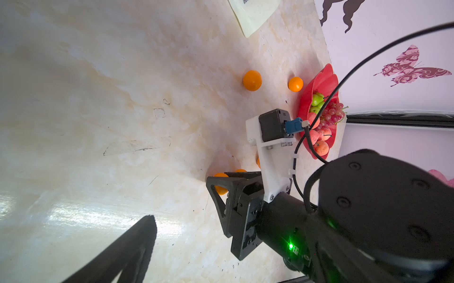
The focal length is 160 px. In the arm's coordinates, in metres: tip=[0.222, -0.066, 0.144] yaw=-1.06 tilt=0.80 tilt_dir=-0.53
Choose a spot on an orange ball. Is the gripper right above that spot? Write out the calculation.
Orange ball: pixel (253, 77)
Spot straight below the gripper: (154, 170)
Error right in the image: about 0.153 m
Error up in the image: about 0.124 m
Image right, in the arm's axes = (cos(yaw), sin(yaw)) = (cos(-1.06), sin(-1.06)) = (0.489, -0.872)
Image up, in the arm's axes = (-sin(yaw), cos(yaw)) = (0.872, 0.489)
Move = error right * image right + error up * image up = 0.153 * (0.489, -0.872) + 0.124 * (0.872, 0.489) = (0.183, -0.073) m
Goal = tip + move = (0.222, -0.066) + (0.183, -0.073) = (0.405, -0.139) m
Length of the move = sqrt(0.183^2 + (-0.073)^2) = 0.197 m
Lined up (within 0.02 m)? 0.197 >= 0.02, so no
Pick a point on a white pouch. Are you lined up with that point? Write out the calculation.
White pouch: pixel (253, 11)
Spot straight below the gripper: (154, 170)
Error right in the image: about 0.158 m
Error up in the image: about 0.226 m
Image right, in the arm's axes = (cos(yaw), sin(yaw)) = (cos(-1.06), sin(-1.06)) = (0.489, -0.872)
Image up, in the arm's axes = (-sin(yaw), cos(yaw)) = (0.872, 0.489)
Move = error right * image right + error up * image up = 0.158 * (0.489, -0.872) + 0.226 * (0.872, 0.489) = (0.274, -0.027) m
Goal = tip + move = (0.222, -0.066) + (0.274, -0.027) = (0.496, -0.093) m
Length of the move = sqrt(0.274^2 + (-0.027)^2) = 0.275 m
Lined up (within 0.02 m)? 0.275 >= 0.02, so no
